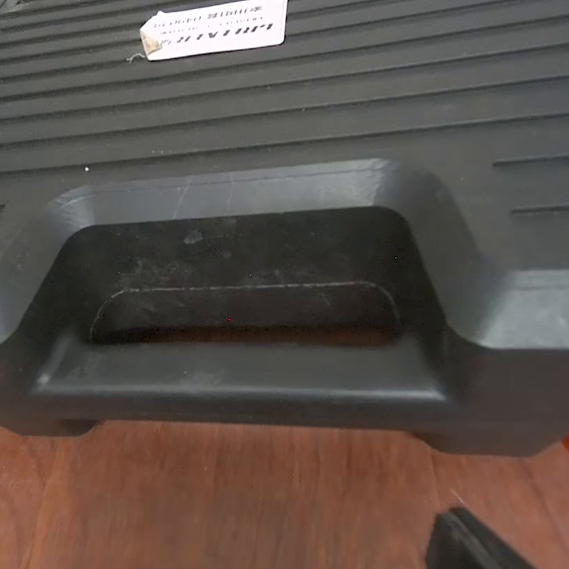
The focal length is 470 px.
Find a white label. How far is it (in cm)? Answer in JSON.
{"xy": [243, 24], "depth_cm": 20.1}
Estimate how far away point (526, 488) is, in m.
0.14
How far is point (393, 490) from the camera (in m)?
0.15
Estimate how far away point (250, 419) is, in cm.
13.7
